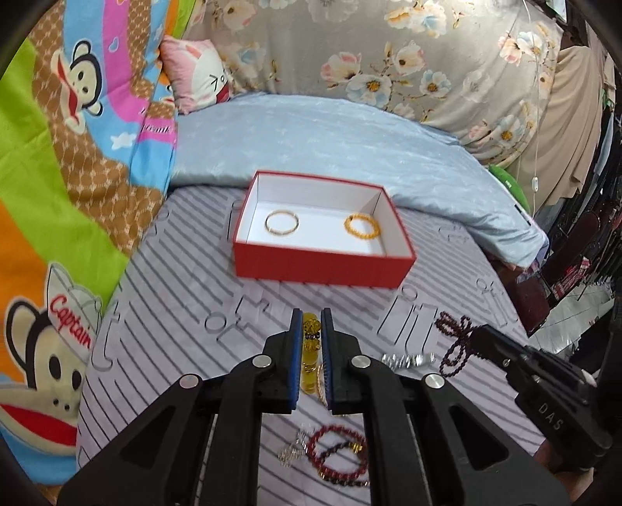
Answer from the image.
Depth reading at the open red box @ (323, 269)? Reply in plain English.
The estimated depth of the open red box @ (323, 269) from the camera is 11.4 inches.
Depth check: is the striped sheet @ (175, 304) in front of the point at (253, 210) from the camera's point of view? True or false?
true
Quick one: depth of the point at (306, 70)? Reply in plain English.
The picture puts the point at (306, 70) at a depth of 34.3 inches.
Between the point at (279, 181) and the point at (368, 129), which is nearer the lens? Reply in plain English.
Weighing the point at (368, 129) against the point at (279, 181) for camera distance, the nearer is the point at (279, 181).
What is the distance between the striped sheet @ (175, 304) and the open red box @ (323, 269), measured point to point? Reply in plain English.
The Euclidean distance from the striped sheet @ (175, 304) to the open red box @ (323, 269) measures 7.4 inches.
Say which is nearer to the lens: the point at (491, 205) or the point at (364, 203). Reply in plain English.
The point at (491, 205) and the point at (364, 203) differ in depth, and the closer of them is the point at (364, 203).
